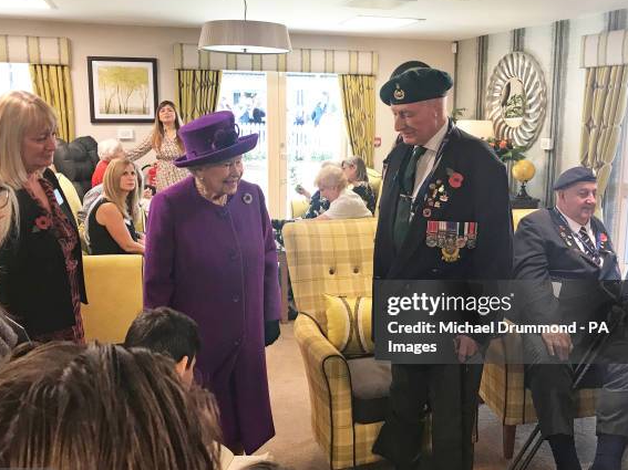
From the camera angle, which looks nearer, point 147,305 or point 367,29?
point 147,305

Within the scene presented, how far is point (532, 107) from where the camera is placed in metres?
5.85

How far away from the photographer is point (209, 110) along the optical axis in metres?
6.54

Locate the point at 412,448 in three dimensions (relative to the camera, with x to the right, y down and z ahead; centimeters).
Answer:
(35, 76, 214)

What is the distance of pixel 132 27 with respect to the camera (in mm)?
6240

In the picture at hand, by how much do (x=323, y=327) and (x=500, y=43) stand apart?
488 centimetres

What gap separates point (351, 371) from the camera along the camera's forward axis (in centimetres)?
240

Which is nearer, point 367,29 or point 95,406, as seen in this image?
point 95,406

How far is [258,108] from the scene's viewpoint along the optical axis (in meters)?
6.96

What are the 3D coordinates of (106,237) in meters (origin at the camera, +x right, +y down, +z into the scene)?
(-1.10, 0.01, 3.24)

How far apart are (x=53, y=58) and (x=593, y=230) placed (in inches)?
211

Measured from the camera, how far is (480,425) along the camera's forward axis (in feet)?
9.48

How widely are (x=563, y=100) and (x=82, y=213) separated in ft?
13.8

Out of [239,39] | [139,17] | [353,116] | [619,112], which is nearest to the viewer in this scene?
[239,39]

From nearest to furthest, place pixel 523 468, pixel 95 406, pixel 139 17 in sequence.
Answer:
pixel 95 406
pixel 523 468
pixel 139 17

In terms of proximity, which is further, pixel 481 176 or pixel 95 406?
pixel 481 176

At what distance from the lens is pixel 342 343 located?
251 centimetres

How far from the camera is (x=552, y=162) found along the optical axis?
5.66 m

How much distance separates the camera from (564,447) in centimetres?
230

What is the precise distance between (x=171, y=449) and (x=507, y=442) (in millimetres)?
2493

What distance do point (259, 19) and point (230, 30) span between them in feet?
7.71

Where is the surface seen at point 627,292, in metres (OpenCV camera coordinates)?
(1.30, 0.24, 2.53)

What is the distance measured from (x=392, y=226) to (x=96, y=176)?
3251 mm
